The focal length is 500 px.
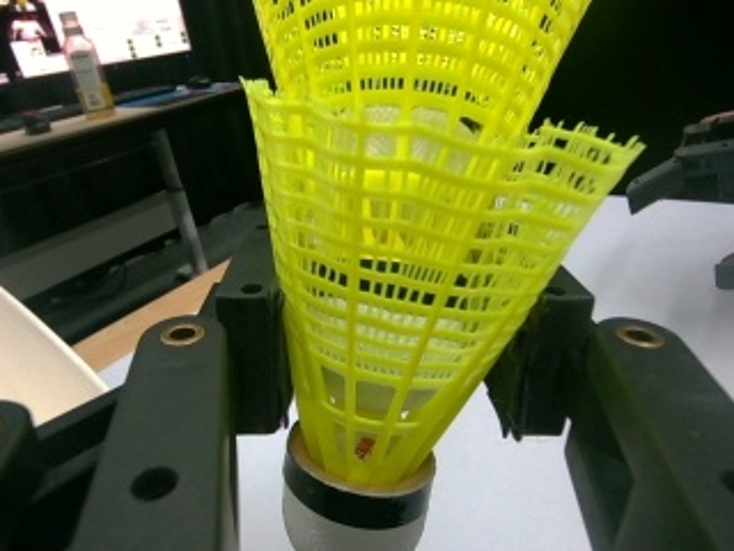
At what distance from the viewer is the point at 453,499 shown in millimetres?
251

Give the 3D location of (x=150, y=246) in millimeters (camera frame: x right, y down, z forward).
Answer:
(-973, -128, 2180)

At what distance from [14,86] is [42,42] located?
146 mm

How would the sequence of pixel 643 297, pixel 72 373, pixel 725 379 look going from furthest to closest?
pixel 643 297 → pixel 725 379 → pixel 72 373

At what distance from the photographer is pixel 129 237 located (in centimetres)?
173.2

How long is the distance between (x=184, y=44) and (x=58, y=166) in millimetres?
576

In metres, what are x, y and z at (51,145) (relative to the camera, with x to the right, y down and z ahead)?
(-0.662, -0.272, 1.004)

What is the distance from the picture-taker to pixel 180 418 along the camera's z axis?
5.8cm

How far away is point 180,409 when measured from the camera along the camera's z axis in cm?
6.0

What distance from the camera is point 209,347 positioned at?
0.07 metres

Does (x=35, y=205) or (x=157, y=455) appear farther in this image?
(x=35, y=205)

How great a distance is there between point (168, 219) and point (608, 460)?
194.1cm

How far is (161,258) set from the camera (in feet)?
7.29

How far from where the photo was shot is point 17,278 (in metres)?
1.47

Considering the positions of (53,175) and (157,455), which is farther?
(53,175)

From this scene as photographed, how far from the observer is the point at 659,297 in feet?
1.29

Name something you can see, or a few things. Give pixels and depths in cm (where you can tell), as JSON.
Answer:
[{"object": "black band", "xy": [354, 506]}, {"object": "bottle", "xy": [86, 63], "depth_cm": 115.1}]

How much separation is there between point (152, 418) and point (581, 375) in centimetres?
6.7
